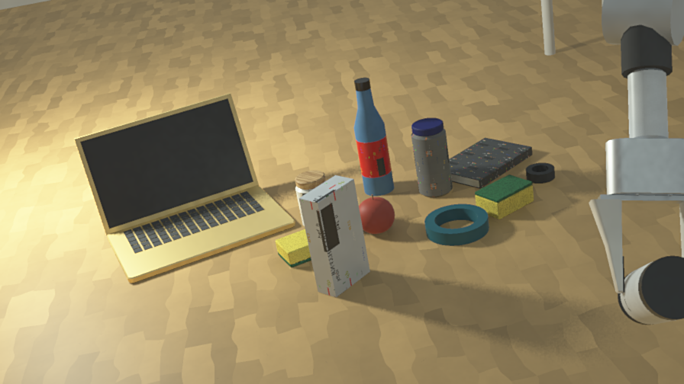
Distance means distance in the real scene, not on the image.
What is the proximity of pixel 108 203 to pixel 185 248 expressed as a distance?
0.221 metres

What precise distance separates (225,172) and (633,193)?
105.2 centimetres

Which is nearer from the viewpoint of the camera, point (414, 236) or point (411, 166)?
point (414, 236)

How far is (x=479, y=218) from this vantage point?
155.5 cm

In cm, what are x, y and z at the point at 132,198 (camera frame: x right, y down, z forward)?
(-41.9, 1.3, 178.8)

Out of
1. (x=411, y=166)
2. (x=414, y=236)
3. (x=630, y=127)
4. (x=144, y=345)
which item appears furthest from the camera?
(x=411, y=166)

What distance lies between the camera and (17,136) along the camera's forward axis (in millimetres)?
2484

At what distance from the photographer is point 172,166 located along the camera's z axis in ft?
5.946

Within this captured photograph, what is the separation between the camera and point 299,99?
2371mm

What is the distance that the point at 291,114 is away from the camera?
2272 millimetres

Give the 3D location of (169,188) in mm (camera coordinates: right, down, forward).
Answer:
(-349, -7, 1812)

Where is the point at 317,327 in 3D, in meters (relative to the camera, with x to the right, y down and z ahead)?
(-0.037, 0.208, 1.373)

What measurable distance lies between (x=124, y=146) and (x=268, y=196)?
0.302m

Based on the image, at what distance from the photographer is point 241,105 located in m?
2.404

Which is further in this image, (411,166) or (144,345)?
(411,166)

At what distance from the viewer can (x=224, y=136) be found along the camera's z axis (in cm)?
184.6

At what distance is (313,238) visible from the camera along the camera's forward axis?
4.639 ft

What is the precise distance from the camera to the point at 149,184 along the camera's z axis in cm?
179.8

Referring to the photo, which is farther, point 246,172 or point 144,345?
point 246,172

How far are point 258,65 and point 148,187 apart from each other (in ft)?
3.299

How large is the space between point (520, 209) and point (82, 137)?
0.854 meters

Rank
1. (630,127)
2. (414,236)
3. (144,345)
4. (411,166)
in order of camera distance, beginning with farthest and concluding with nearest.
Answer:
(411,166)
(414,236)
(144,345)
(630,127)

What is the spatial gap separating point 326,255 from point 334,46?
1479mm
